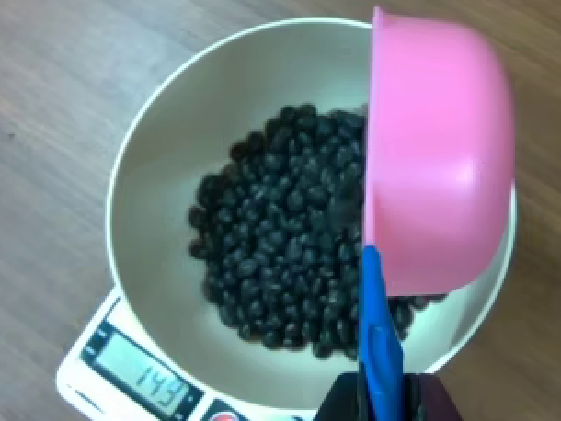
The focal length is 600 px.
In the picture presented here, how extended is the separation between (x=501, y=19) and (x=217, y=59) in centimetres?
19.5

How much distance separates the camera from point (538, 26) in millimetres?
352

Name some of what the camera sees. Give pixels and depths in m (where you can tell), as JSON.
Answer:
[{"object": "scoop", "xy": [442, 157]}, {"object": "scale", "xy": [159, 396], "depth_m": 0.324}]

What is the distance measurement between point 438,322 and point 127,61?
0.257 metres

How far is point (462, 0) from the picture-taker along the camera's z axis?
36.6 centimetres

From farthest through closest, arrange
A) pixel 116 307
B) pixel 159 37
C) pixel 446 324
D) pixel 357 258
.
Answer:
pixel 159 37 > pixel 116 307 > pixel 357 258 > pixel 446 324

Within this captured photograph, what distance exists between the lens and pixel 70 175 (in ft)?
1.263

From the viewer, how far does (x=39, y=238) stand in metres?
0.379

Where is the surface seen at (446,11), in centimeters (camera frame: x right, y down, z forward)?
(10.6, -12.8, 36.6)

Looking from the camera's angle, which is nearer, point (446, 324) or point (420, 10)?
point (446, 324)

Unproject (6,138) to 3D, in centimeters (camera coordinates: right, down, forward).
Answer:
(-16.4, -4.5, 39.8)

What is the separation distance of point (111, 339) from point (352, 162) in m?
0.157

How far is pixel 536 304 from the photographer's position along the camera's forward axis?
315 mm

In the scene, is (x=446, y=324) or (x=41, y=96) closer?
(x=446, y=324)

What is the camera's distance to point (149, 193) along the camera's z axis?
0.922ft

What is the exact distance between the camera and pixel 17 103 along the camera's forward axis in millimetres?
403

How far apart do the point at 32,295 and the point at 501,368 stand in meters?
0.267

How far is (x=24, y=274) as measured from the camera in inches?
14.76
